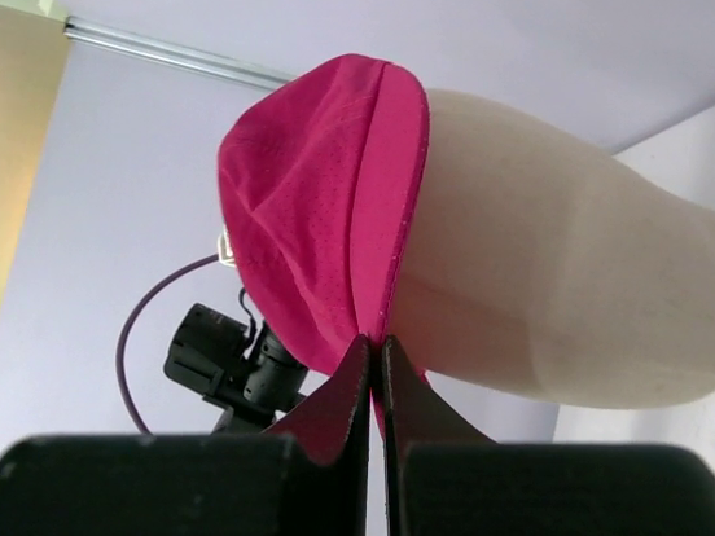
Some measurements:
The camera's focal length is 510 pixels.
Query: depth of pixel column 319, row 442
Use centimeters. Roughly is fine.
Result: Estimated at 7 cm.
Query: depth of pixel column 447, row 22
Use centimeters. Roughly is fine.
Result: Estimated at 60 cm.
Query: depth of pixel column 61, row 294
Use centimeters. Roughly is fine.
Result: Estimated at 86 cm.
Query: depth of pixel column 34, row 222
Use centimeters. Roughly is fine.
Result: Estimated at 87 cm.
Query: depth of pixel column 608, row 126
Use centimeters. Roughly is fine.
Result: Estimated at 74 cm.
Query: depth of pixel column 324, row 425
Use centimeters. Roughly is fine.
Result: Estimated at 8 cm.
